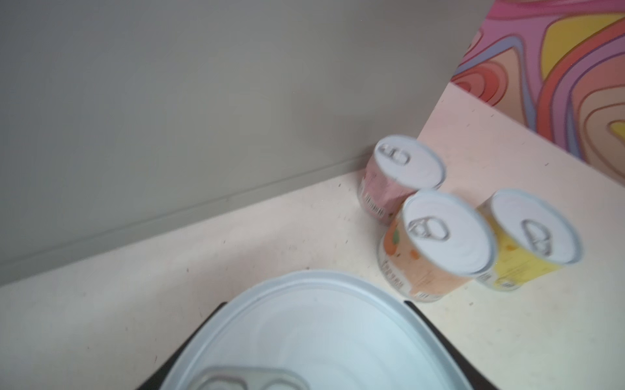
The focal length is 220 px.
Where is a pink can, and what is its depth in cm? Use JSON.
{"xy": [399, 176], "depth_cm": 21.3}
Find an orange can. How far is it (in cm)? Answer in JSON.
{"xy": [437, 246], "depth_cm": 16.8}
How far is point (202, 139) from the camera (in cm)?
16.0
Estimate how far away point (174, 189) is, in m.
0.18
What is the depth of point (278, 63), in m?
0.15
